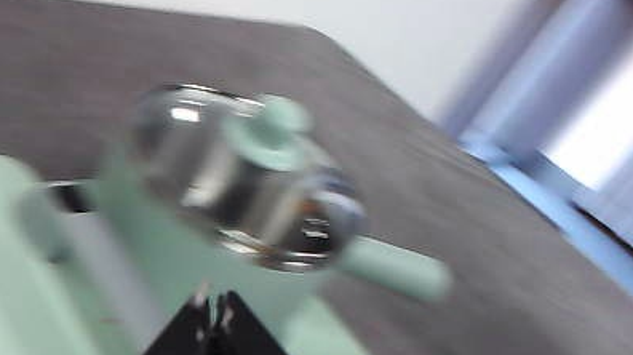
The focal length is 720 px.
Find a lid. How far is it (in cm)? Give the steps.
Location: (230, 162)
Edges: (140, 101), (356, 232)
Size in pixels = √((356 − 140)² + (232 − 101)²) = 253 px
True size ≈ 15.1 cm
Depth = focal length × true size ÷ size in pixels = 720 × 15.1 ÷ 253 = 43.0 cm
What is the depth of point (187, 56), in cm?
88.8
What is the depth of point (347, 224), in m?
0.422
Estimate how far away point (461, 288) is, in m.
0.726
